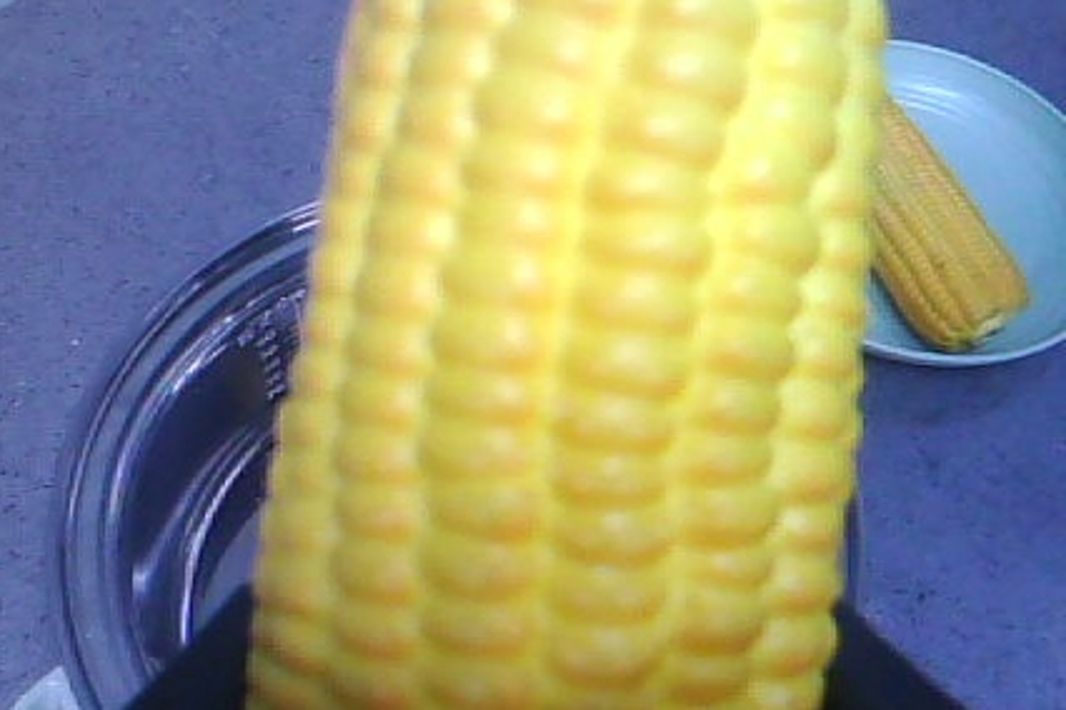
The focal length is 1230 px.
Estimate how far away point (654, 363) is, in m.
0.085
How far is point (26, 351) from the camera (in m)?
0.531
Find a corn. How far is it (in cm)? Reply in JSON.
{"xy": [554, 521], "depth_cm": 8.5}
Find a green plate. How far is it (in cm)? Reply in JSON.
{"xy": [1037, 178], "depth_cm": 61.6}
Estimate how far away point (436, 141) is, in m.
0.088
